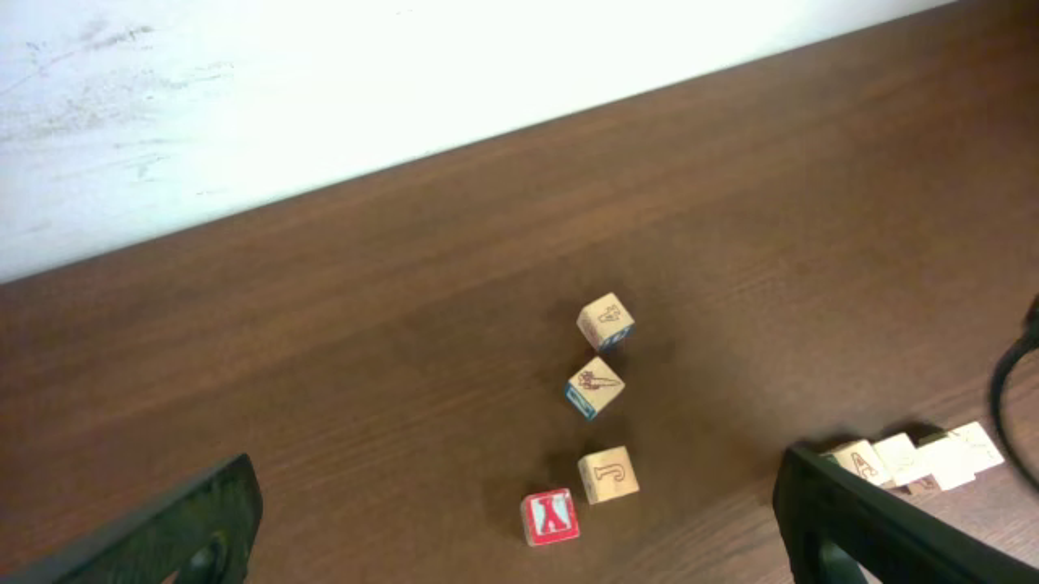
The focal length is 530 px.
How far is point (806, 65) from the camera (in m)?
0.62
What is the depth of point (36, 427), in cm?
36.9
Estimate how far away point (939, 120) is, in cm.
59.0
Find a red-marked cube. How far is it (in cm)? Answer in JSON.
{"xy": [549, 518], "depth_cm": 33.8}
